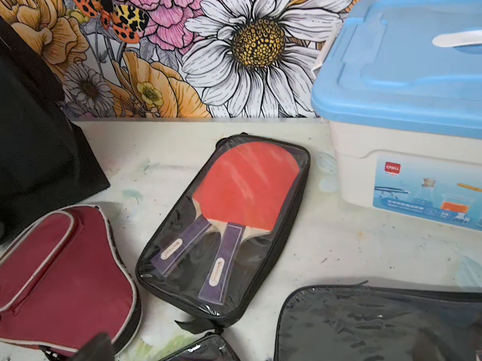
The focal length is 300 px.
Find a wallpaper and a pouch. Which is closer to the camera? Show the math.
Wallpaper: pixel (177, 1), depth ≈ 52.0 cm
Pouch: pixel (210, 255), depth ≈ 39.3 cm
Compare the depths: 39.3 < 52.0
Answer: pouch
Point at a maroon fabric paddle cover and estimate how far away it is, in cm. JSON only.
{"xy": [59, 293], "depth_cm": 38.6}
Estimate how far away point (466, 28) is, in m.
0.33
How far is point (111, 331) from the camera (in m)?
0.34
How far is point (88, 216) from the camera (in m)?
0.46
